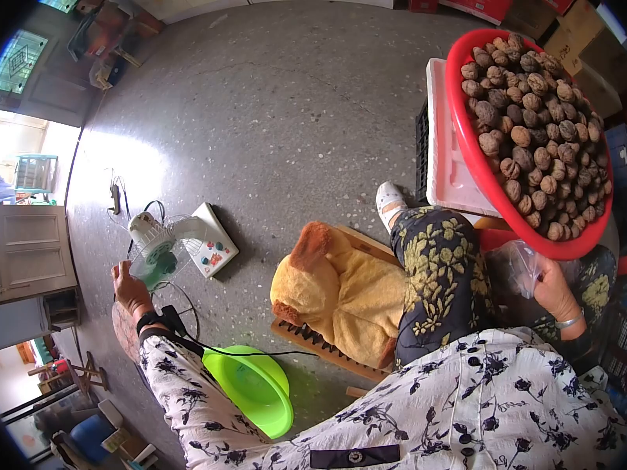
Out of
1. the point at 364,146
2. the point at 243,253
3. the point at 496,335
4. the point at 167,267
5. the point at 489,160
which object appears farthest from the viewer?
the point at 243,253

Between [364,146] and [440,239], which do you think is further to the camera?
[364,146]

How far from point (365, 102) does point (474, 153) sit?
0.616m

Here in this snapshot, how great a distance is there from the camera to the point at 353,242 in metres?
0.481

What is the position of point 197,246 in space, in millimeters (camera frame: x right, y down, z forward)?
(-402, 39, 770)

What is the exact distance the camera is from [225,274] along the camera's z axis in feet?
3.003

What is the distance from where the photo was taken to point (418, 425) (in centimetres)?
16.0

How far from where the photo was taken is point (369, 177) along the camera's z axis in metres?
0.779

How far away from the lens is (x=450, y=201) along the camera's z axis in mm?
427

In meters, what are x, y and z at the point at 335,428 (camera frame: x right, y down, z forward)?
(0.019, 0.186, 0.176)

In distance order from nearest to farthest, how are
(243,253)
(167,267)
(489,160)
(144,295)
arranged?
(489,160), (144,295), (167,267), (243,253)

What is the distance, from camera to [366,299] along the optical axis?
42.6cm

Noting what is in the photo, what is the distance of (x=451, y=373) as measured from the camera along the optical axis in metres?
0.189

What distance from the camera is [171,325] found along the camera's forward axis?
15.88 inches

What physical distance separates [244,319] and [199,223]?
16.68 inches

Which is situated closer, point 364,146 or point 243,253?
point 364,146

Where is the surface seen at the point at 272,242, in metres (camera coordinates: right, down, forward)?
(-0.146, 0.028, 0.858)

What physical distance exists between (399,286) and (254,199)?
0.629 meters

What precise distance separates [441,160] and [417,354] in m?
0.370

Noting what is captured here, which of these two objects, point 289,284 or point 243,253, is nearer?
point 289,284

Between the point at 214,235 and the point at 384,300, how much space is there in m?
0.685

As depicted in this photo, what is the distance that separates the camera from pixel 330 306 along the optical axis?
0.427 m

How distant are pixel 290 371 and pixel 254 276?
423 millimetres
